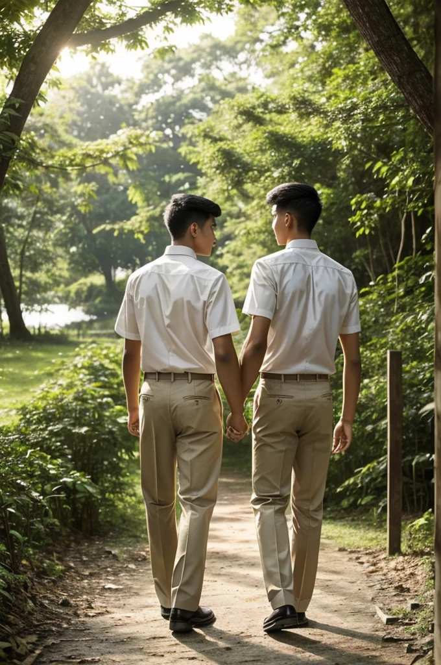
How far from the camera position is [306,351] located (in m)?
4.01

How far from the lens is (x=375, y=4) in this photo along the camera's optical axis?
4.25m

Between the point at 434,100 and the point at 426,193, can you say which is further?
the point at 426,193

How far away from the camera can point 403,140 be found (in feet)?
32.2

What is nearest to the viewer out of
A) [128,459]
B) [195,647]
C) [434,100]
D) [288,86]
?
[434,100]

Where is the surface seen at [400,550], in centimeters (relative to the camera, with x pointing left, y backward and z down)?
(-133, -595, 161)

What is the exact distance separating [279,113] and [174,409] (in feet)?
40.5

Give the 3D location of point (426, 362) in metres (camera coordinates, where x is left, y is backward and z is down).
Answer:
(-1.80, -7.04, 0.26)

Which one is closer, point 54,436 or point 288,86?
point 54,436

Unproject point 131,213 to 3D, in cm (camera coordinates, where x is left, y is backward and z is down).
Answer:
(535, -4859, -719)

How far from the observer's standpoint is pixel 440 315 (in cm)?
297

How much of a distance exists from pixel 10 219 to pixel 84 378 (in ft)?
70.5

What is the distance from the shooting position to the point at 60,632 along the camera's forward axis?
4.15 m

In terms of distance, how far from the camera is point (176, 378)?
4008mm

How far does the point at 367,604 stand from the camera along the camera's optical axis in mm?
4578

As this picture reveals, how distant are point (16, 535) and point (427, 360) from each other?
4.18 metres

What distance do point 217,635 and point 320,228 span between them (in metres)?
10.4

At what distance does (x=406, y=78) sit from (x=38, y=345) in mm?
24885

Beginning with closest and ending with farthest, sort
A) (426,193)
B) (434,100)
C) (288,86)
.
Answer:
(434,100) < (426,193) < (288,86)

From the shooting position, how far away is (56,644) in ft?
12.9

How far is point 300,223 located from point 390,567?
2.75 m

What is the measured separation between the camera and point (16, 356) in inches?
913
